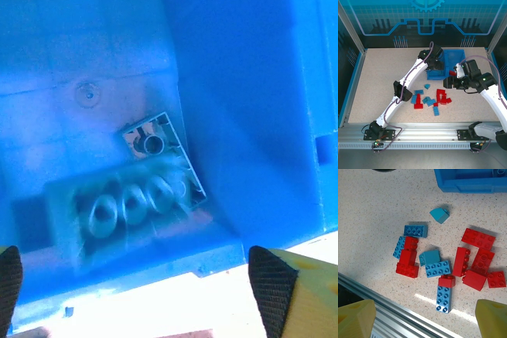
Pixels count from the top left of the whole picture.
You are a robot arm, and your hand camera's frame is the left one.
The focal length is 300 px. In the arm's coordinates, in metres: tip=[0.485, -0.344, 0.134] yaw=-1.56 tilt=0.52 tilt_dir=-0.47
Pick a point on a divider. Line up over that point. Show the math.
Divider: at (248, 106)
Going straight down, the gripper lands at: (95, 204)
Offset right in the image: about 0.062 m
Offset up in the image: about 0.055 m
Image right, in the arm's axes = (cos(yaw), sin(yaw)) = (cos(-1.56), sin(-1.56)) = (0.011, -1.000)
Image up, in the arm's axes = (-sin(yaw), cos(yaw)) = (1.000, 0.011)
Move = offset right * image right + offset up * image up = 0.062 * (0.011, -1.000) + 0.055 * (1.000, 0.011) = (0.056, -0.061) m
New position = tip + move = (0.485, -0.344) + (0.056, -0.061) = (0.541, -0.405) m
Distance to move = sqrt(0.056^2 + (-0.061)^2) = 0.083 m
Lined up to begin with (within 0.02 m)? 0.083 >= 0.02, so no
